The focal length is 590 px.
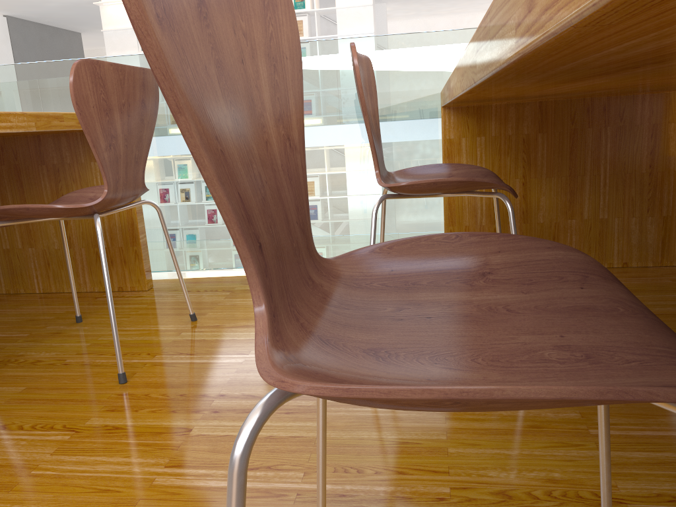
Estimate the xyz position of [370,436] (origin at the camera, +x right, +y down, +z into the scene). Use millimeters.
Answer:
(55, 316, 1010)

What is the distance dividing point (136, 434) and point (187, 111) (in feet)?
2.98

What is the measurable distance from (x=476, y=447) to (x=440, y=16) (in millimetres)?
11236

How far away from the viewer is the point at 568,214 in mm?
1925

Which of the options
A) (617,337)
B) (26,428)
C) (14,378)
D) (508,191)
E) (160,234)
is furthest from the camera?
(160,234)

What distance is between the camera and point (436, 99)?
1959 mm

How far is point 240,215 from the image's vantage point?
370 mm

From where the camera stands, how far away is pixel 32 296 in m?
2.07

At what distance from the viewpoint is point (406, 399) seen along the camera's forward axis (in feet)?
0.96

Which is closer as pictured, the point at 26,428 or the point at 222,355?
the point at 26,428

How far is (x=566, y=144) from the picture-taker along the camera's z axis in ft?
6.16

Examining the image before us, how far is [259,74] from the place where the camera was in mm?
502

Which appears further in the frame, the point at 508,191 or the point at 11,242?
the point at 11,242

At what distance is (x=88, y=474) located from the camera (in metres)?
0.95

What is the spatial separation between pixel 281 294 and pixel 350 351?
66mm

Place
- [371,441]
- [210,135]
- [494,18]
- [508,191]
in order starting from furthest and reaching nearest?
[508,191]
[371,441]
[494,18]
[210,135]

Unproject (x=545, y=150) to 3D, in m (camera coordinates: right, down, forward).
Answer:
(0.67, -0.33, 1.89)

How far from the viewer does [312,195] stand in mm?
2058

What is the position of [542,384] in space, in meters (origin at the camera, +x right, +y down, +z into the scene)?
(0.12, 0.08, 0.34)

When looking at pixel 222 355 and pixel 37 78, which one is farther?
pixel 37 78

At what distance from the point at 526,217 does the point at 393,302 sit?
1.53 m

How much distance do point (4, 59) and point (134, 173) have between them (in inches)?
336

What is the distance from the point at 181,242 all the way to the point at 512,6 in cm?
194
